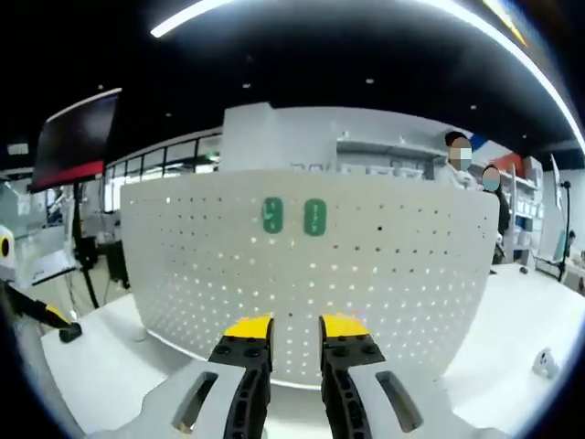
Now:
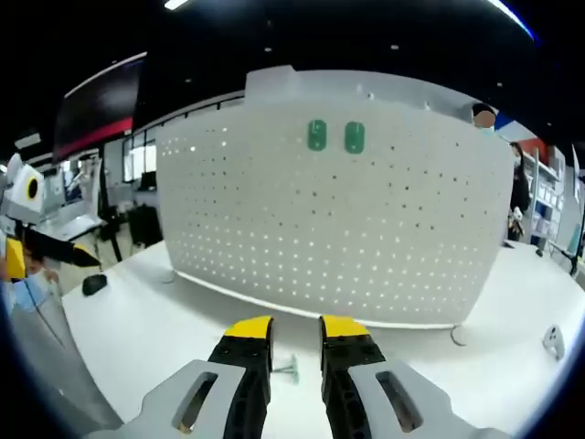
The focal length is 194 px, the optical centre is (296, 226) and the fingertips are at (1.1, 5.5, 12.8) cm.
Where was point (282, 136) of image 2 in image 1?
[239, 214]
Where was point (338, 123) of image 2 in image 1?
[297, 200]
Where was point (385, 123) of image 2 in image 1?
[349, 194]
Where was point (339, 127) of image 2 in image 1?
[298, 206]
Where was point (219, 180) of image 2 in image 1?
[183, 248]
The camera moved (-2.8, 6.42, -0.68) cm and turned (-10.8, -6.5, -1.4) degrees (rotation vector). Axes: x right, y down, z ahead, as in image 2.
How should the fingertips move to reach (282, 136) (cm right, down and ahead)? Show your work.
In image 1: (239, 214)
Lens distortion: too large to triangulate
Depth by eye: about 25.6 cm
Right of the camera: about -1.9 cm
Down from the camera: about -12.8 cm
From the fingertips = (right, down, depth) - fingertips = (-1.9, -12.8, 25.6) - (1.1, 5.5, 12.8) = (-3.0, -18.3, 12.8) cm
If I closed now, would that point be between the fingertips? no
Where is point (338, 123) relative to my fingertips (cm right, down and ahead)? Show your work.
In image 1: (297, 200)
Lens distortion: too large to triangulate
Depth by eye: about 22.9 cm
Right of the camera: about 5.7 cm
Down from the camera: about -13.8 cm
From the fingertips = (right, down, depth) - fingertips = (5.7, -13.8, 22.9) - (1.1, 5.5, 12.8) = (4.6, -19.3, 10.1) cm
If I closed now, would that point be between the fingertips? no
